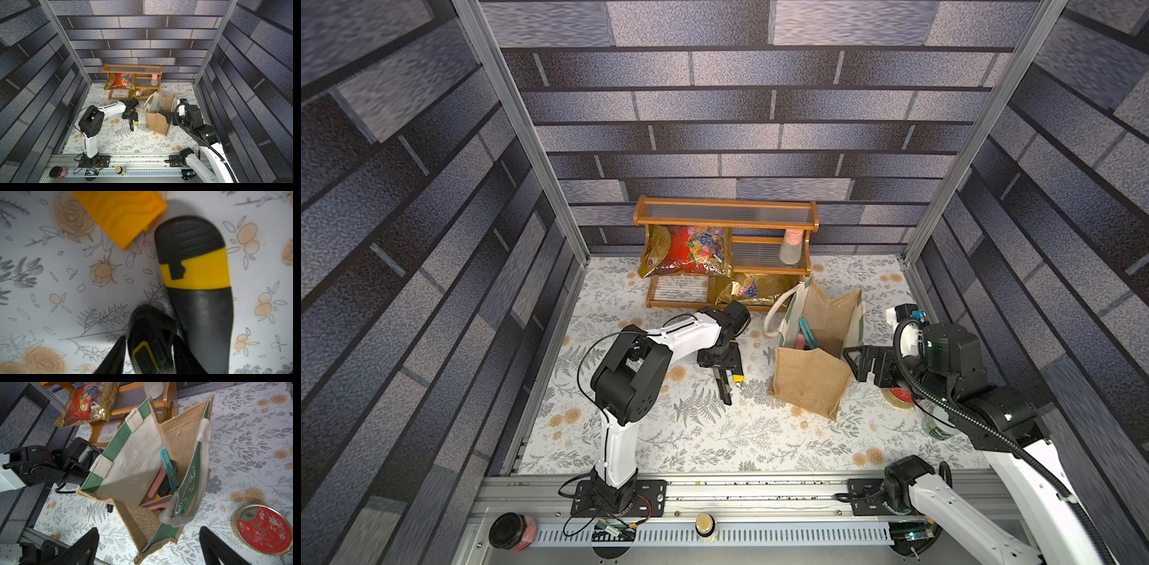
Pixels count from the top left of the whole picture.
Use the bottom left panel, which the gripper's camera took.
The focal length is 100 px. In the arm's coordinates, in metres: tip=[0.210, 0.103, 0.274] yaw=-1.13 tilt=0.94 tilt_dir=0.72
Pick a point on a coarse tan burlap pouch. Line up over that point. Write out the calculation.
Coarse tan burlap pouch: at (178, 434)
Going straight down, the gripper lands at: (157, 530)
Offset right in the image: about 0.040 m
Offset up in the image: about 0.176 m
Image right, in the arm's axes = (cos(yaw), sin(yaw)) = (cos(-1.13), sin(-1.13)) = (0.427, -0.904)
Image up, in the arm's axes = (-sin(yaw), cos(yaw)) = (0.904, 0.427)
Move = offset right * image right + offset up * image up = 0.040 * (0.427, -0.904) + 0.176 * (0.904, 0.427) = (0.176, 0.039) m
Target = tip + move = (0.210, 0.103) + (0.176, 0.039) = (0.386, 0.142) m
Length of the move = sqrt(0.176^2 + 0.039^2) = 0.180 m
Lined up before the move (within 0.02 m)? 0.180 >= 0.02, so no
